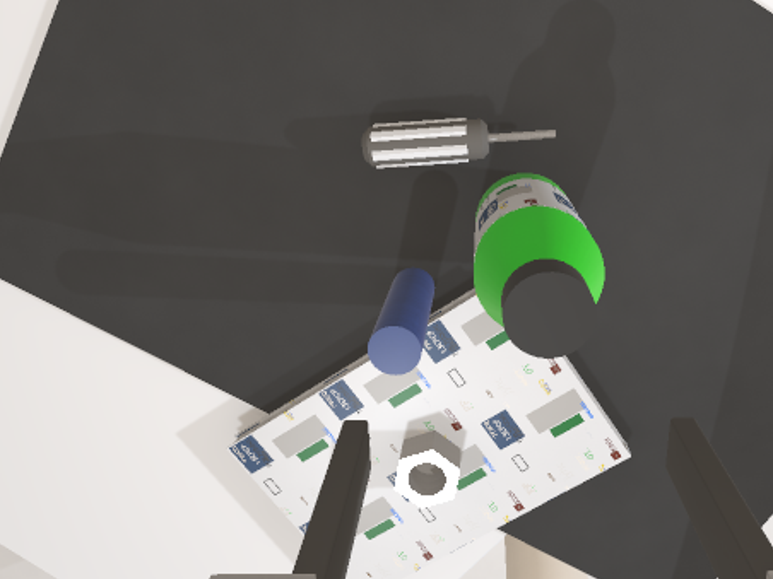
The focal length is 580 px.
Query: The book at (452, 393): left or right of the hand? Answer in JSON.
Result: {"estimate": "left"}
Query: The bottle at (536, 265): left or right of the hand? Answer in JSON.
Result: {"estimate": "right"}
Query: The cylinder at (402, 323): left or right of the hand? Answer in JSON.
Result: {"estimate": "left"}
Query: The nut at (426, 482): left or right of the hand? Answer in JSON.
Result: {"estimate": "left"}
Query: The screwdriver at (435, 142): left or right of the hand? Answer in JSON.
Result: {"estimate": "left"}
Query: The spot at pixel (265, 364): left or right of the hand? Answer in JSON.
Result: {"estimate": "left"}
